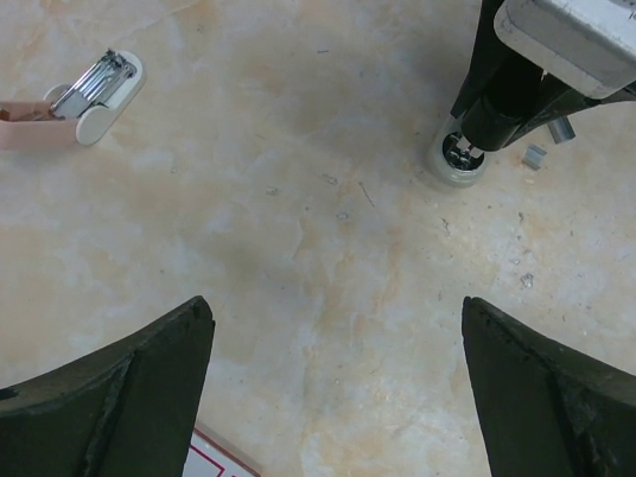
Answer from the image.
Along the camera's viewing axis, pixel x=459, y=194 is 12 inches out.
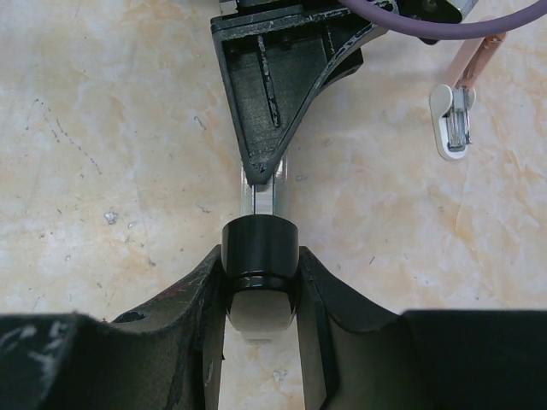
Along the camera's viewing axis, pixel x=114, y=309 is 9 inches out.
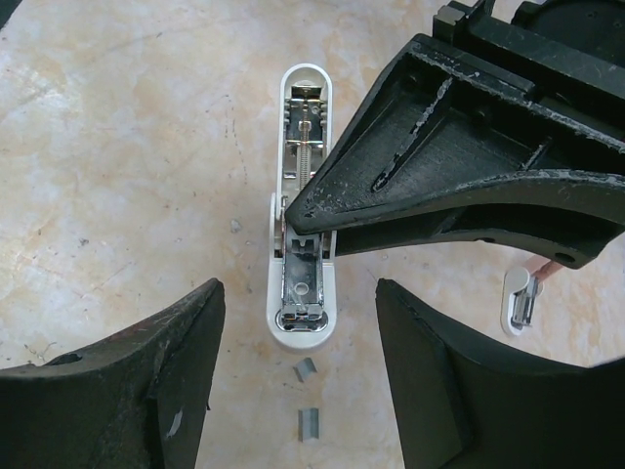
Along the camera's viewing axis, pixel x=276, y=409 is 10 inches out.
